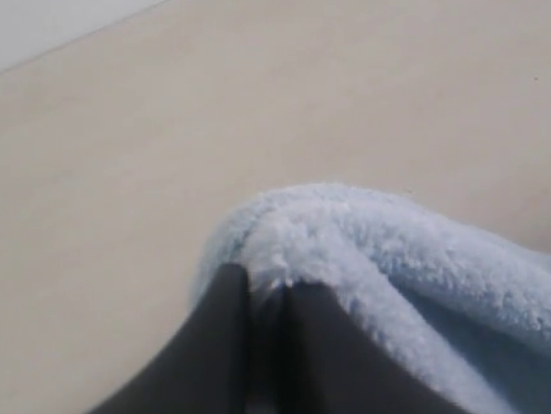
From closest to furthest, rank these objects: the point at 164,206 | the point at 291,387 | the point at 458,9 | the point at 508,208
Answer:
the point at 291,387 < the point at 508,208 < the point at 164,206 < the point at 458,9

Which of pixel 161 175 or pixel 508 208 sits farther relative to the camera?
pixel 161 175

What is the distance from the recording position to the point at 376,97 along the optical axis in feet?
2.01

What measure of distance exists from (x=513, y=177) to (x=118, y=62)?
44.2 cm

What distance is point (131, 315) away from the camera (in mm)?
531

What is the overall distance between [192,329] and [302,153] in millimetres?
507

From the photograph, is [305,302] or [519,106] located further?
[519,106]

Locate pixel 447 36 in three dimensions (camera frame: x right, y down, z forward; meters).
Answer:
(0.177, -0.175, 0.639)

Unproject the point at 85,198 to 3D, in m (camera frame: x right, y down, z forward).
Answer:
(-0.185, -0.008, 0.608)

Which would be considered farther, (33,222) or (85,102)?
(85,102)

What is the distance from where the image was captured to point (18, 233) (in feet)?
1.97

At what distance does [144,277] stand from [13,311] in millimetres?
119

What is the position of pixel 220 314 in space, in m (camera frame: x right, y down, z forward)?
(-0.008, 0.016, 0.093)

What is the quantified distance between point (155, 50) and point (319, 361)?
0.68 meters

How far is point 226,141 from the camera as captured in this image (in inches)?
24.23

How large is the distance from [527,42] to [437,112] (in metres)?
0.12

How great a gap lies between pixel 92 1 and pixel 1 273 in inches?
13.03

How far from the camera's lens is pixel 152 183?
60.4 centimetres

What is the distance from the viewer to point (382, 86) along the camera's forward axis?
61.7 centimetres

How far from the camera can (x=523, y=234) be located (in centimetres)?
50.7

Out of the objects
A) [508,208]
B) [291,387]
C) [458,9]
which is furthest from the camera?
[458,9]

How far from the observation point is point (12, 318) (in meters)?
0.55

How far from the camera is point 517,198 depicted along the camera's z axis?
526mm
